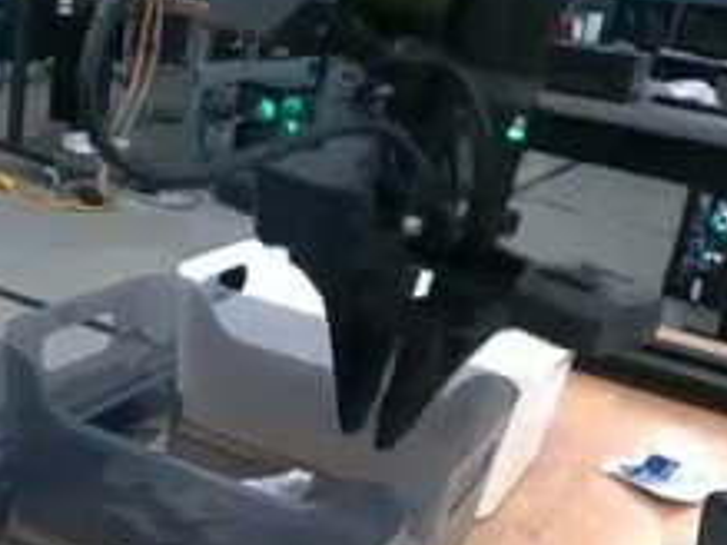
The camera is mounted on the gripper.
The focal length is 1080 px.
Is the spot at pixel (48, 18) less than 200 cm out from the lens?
no
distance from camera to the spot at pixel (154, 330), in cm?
The depth is 53.5 cm.
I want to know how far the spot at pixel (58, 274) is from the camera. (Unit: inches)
Roughly 117.6 in from the viewpoint.
